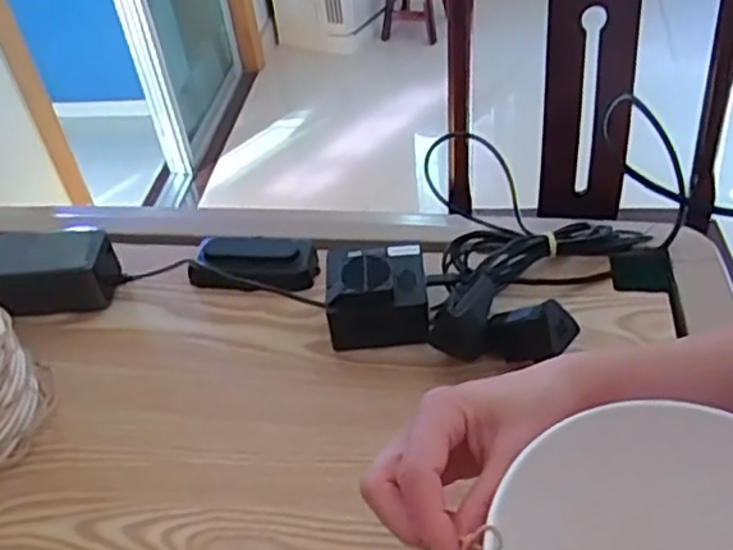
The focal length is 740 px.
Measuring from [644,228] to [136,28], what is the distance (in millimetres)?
1941

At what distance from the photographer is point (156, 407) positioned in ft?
1.812

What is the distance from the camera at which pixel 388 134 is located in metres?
2.282

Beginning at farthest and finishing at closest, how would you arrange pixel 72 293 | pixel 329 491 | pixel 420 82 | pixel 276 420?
pixel 420 82 → pixel 72 293 → pixel 276 420 → pixel 329 491

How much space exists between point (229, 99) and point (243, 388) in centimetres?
205.8

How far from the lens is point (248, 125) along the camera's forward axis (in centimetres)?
228.5

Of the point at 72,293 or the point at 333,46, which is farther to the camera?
the point at 333,46

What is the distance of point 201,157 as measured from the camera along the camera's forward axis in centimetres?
224.7

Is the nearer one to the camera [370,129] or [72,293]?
[72,293]

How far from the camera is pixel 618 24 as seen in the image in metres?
1.074

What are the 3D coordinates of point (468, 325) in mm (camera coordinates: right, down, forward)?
(72, 36, 521)

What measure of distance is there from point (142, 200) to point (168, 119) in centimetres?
24.5

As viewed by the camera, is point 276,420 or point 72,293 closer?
point 276,420

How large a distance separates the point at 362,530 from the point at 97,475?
0.188 m

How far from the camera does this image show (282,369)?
0.567 m

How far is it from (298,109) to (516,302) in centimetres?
185.4

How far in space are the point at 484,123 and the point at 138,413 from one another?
2373 millimetres

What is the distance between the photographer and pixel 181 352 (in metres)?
0.590

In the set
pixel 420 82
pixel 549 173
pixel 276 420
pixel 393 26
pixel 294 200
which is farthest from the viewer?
pixel 393 26

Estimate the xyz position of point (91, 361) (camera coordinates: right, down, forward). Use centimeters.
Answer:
(-21.6, 6.8, 59.3)

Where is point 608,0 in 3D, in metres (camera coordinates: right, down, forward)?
(0.346, -0.393, 1.056)

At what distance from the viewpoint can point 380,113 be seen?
2326 mm

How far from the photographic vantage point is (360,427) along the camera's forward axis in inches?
20.51
